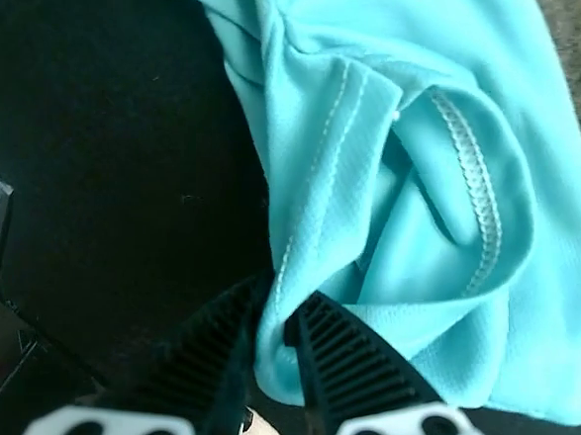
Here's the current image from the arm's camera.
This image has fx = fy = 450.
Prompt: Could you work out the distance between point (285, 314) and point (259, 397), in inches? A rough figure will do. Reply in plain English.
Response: Going straight from point (285, 314) to point (259, 397) covers 6in.

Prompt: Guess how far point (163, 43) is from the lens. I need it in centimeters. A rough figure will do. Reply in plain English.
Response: The range from the camera to point (163, 43) is 16cm.

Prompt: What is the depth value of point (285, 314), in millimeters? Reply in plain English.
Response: Measured from the camera, point (285, 314) is 120mm away.

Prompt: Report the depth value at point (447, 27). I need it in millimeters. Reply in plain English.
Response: From the lens, point (447, 27) is about 137mm away.

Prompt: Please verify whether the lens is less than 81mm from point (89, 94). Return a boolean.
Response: false

